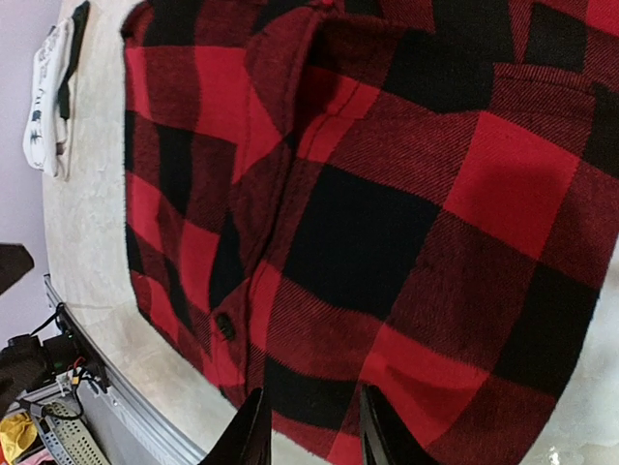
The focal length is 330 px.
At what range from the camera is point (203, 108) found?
123 mm

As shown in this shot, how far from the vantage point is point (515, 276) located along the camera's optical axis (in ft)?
0.292

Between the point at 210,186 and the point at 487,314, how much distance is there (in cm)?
11.4

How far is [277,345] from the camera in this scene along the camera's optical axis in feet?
0.406

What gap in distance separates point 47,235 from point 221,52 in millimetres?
587

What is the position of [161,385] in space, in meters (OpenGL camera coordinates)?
(-0.158, -0.162, -0.298)

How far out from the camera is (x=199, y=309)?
0.488 ft

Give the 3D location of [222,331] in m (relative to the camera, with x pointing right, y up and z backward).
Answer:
(-0.040, -0.045, -0.141)

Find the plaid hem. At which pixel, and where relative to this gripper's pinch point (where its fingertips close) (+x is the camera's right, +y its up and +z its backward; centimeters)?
(387, 194), offset (2.2, 6.4, -0.4)

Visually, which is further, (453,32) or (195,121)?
(195,121)

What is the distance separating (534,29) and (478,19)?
22 millimetres

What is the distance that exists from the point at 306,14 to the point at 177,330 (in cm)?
19.9

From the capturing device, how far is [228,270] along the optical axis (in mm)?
130

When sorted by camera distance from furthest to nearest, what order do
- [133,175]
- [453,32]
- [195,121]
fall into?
[133,175]
[195,121]
[453,32]

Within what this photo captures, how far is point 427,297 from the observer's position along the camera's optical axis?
92 mm

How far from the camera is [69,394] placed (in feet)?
1.983

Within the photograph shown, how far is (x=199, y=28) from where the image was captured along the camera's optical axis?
0.109 metres

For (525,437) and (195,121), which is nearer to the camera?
(525,437)
